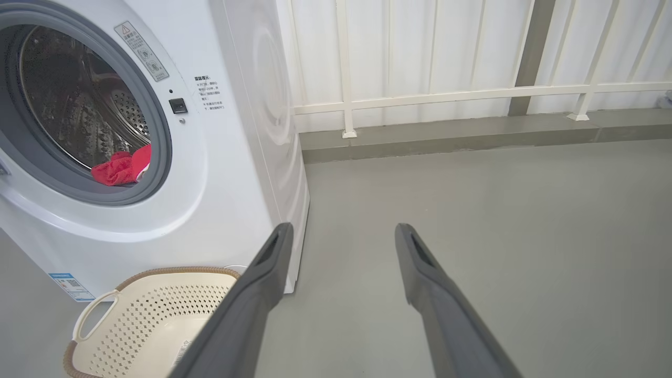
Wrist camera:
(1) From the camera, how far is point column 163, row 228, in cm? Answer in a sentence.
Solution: Point column 163, row 228 has a depth from the camera of 50.6 cm.
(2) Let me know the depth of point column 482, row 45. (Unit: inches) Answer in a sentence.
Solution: The camera is separated from point column 482, row 45 by 42.6 in.
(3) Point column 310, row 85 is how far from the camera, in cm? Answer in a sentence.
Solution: Relative to the camera, point column 310, row 85 sits at a depth of 116.9 cm.
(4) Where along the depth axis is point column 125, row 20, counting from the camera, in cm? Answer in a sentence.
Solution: Point column 125, row 20 lies at roughly 32.6 cm from the camera.
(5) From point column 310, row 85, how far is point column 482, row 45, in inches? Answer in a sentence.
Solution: The real-world distance between point column 310, row 85 and point column 482, row 45 is approximately 30.1 in.
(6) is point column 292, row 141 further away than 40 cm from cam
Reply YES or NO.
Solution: YES
